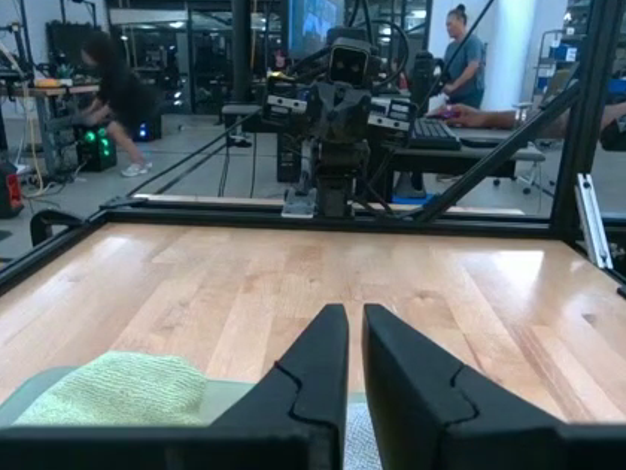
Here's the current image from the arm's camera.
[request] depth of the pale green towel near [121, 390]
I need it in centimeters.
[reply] Approx. 25.0 cm.
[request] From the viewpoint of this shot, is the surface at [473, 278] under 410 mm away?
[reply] No.
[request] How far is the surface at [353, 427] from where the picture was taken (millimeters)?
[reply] Approx. 340 mm.
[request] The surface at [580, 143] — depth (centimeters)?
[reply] Approx. 70.5 cm.
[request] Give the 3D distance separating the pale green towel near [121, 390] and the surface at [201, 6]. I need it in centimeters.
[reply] Approx. 510.8 cm.
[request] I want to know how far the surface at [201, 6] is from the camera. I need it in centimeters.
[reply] Approx. 470.8 cm.
